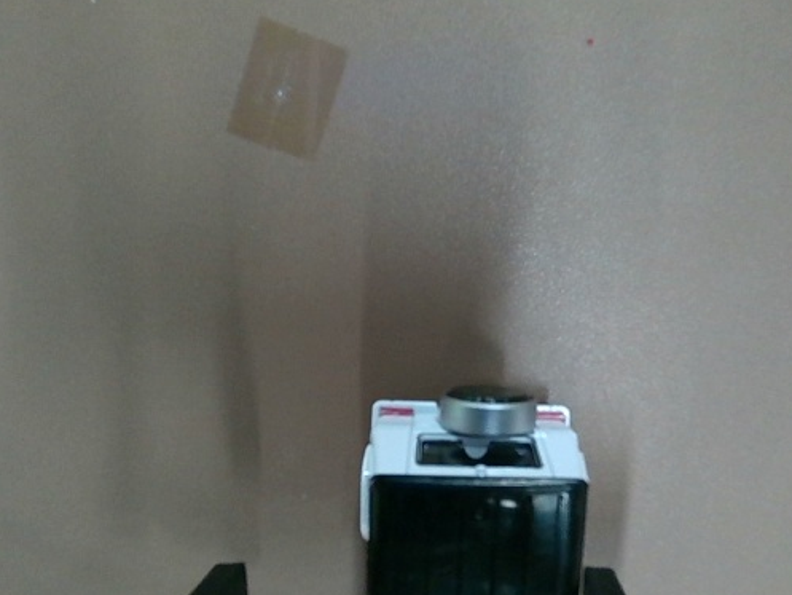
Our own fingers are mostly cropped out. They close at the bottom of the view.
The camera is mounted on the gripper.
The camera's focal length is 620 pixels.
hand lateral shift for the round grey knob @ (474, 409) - 1.3 cm to the right
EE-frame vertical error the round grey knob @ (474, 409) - 5.4 cm up
